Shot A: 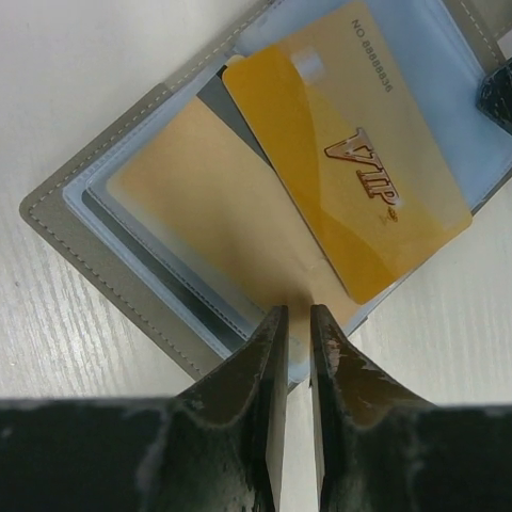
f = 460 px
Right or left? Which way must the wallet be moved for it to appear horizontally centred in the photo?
right
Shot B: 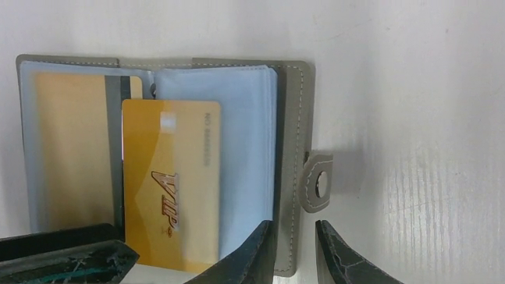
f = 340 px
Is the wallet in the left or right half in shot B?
left
